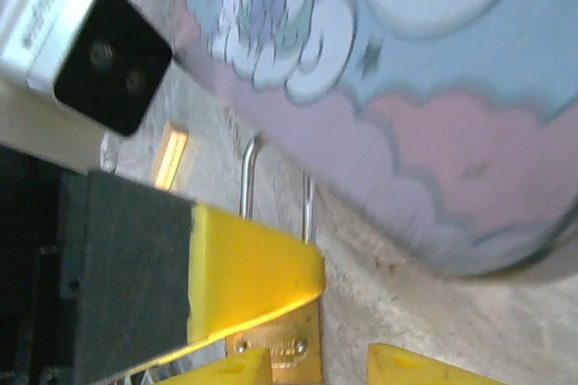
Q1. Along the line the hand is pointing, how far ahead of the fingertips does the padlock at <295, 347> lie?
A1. Approximately 0.012 m.

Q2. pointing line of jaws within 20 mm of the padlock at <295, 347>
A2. Yes.

